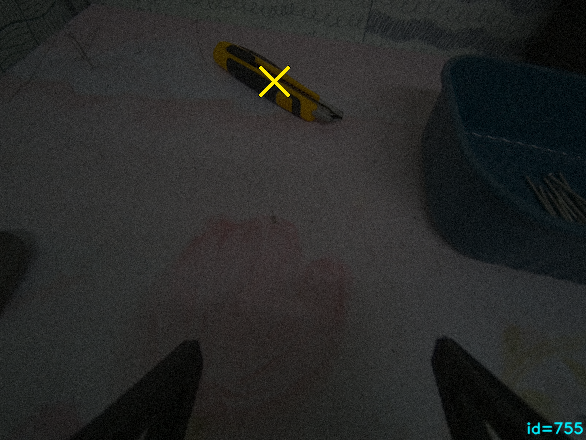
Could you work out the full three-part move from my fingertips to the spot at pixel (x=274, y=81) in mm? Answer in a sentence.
Move the gripper 39 mm to the left, 87 mm up and 198 mm forward.
